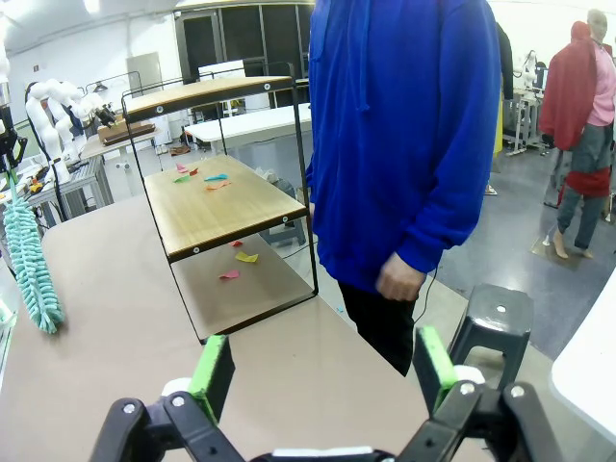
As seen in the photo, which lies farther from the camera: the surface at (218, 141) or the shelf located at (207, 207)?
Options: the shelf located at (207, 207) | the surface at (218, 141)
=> the surface at (218, 141)
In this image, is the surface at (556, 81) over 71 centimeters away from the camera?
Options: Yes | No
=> Yes
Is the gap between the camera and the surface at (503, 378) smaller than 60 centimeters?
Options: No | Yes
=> No
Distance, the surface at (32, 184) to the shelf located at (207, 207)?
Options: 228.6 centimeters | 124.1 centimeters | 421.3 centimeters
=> 228.6 centimeters
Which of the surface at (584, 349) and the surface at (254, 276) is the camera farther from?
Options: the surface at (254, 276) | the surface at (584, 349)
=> the surface at (254, 276)
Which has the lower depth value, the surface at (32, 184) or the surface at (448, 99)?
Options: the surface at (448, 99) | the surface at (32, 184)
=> the surface at (448, 99)
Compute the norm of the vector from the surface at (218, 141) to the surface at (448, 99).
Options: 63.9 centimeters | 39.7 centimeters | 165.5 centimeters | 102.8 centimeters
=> 165.5 centimeters
